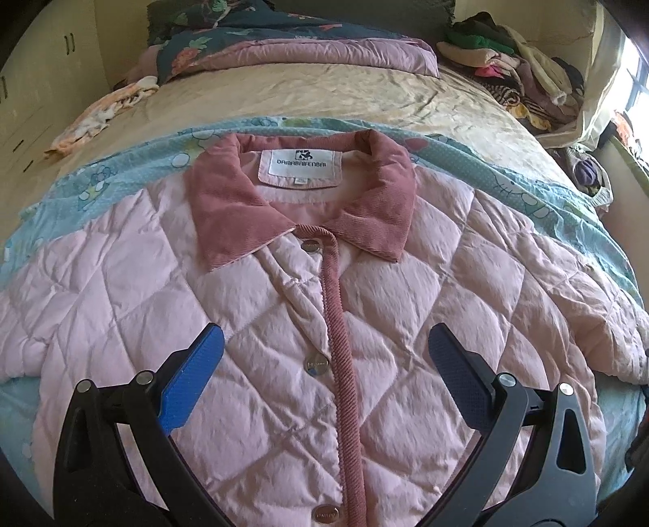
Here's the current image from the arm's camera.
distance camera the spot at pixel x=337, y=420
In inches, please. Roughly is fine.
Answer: It's 5 inches away.
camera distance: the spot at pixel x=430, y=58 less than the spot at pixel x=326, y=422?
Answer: No
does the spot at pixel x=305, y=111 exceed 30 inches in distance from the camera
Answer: No
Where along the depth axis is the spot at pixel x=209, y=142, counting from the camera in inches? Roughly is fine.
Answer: The spot at pixel x=209, y=142 sits about 12 inches away.
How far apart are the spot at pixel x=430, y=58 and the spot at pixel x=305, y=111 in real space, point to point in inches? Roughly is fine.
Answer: Roughly 30 inches.
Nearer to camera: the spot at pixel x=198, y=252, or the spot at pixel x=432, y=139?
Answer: The spot at pixel x=198, y=252 is closer.
